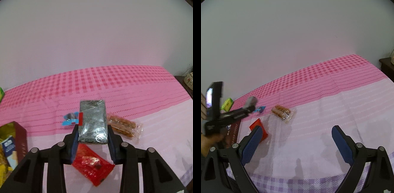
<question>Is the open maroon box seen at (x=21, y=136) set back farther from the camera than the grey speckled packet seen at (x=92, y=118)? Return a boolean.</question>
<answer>true</answer>
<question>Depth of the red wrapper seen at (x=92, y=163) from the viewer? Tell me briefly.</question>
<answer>14.8 cm.</answer>
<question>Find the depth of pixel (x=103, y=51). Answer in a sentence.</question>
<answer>That's 38.3 cm.</answer>
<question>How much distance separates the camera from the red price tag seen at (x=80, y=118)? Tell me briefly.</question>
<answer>About 11.1 cm from the camera.</answer>
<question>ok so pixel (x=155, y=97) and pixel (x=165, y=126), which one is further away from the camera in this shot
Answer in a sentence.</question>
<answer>Pixel (x=155, y=97) is the more distant one.</answer>
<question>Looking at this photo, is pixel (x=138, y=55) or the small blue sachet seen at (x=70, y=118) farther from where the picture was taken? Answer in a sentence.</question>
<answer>Pixel (x=138, y=55) is farther.</answer>
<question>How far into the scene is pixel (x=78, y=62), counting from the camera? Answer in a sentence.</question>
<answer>I'd estimate 39.5 cm.</answer>
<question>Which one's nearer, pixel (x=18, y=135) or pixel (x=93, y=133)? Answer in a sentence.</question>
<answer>Pixel (x=93, y=133) is closer to the camera.</answer>
